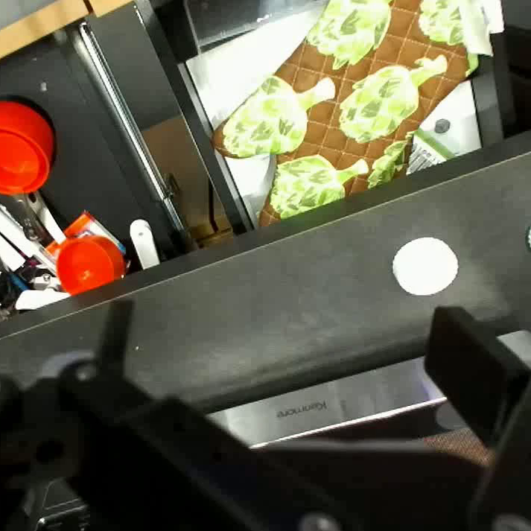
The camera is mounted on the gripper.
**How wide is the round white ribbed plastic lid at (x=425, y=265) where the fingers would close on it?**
2.1 inches.

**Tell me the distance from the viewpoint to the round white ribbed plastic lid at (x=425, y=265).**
19.5 inches.

